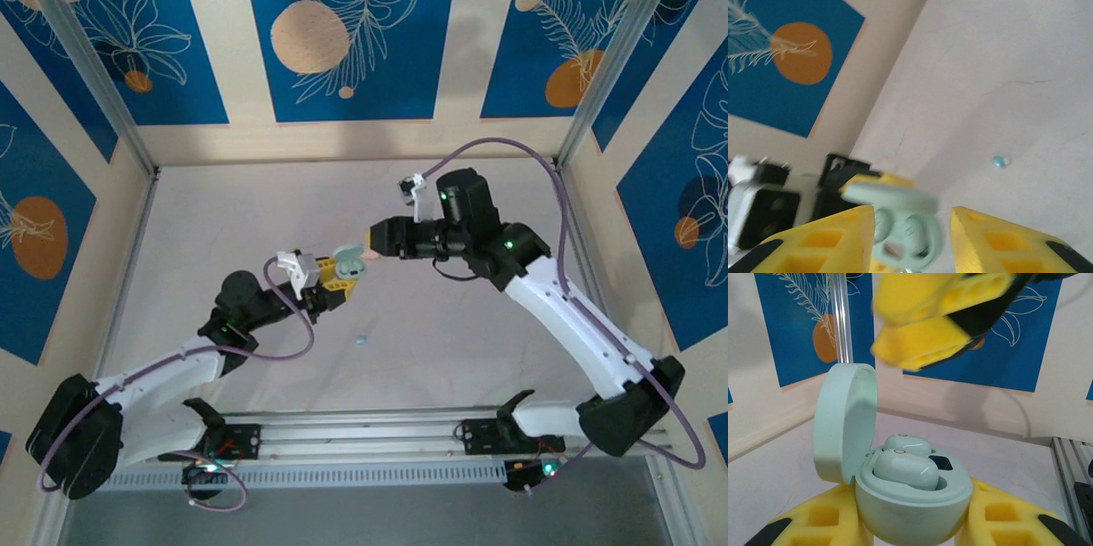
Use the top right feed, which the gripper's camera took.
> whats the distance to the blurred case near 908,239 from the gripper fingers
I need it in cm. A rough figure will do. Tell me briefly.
roughly 5 cm
